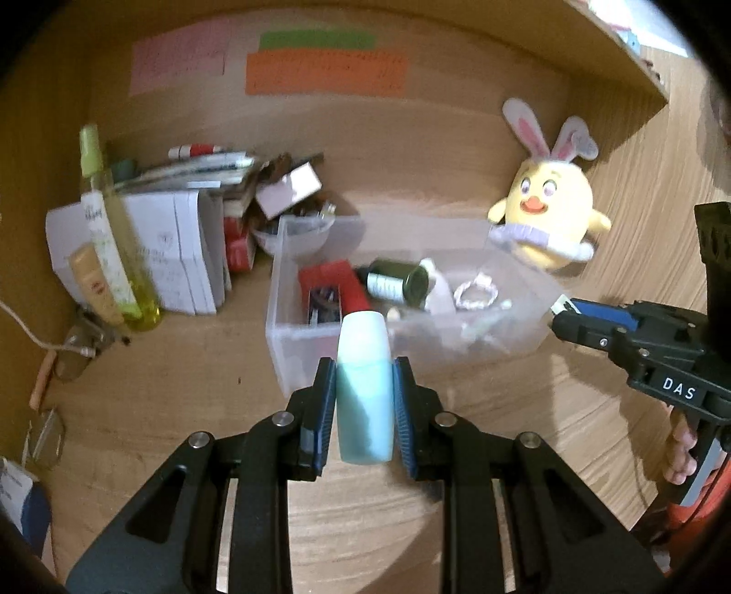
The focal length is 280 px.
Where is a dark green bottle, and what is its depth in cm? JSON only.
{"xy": [394, 281], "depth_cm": 25.7}
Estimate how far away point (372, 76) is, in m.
0.286
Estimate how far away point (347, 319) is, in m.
0.141
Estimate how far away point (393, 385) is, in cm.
11.6
